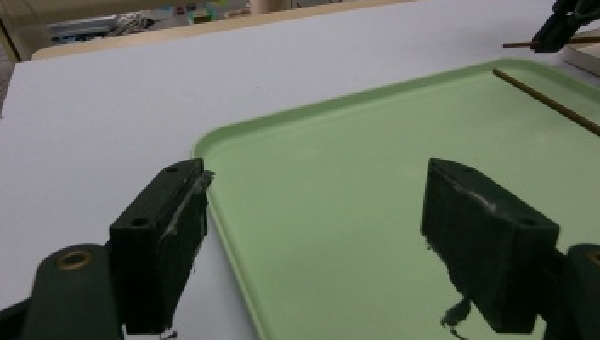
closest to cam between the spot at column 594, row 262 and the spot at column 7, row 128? spot at column 594, row 262
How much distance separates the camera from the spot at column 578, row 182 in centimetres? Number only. 28.0
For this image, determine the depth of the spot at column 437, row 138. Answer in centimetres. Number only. 31.6
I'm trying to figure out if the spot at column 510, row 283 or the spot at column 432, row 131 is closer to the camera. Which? spot at column 510, row 283
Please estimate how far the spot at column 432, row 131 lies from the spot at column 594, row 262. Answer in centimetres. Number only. 27.2
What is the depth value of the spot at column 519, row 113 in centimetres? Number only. 34.6
